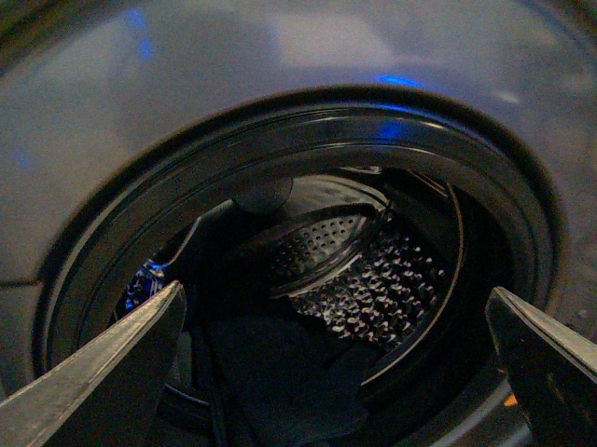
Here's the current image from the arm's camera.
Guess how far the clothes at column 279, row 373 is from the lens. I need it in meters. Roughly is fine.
Approximately 0.47 meters.
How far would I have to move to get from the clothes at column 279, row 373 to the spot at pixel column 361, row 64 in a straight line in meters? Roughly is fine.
Approximately 0.40 meters.
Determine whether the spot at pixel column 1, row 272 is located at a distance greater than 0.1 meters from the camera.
Yes.
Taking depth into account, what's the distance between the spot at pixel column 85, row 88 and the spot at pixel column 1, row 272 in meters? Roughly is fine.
Approximately 0.11 meters.
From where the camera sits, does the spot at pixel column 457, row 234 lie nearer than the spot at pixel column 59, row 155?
No.
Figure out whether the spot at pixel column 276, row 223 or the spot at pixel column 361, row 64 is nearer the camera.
The spot at pixel column 361, row 64.
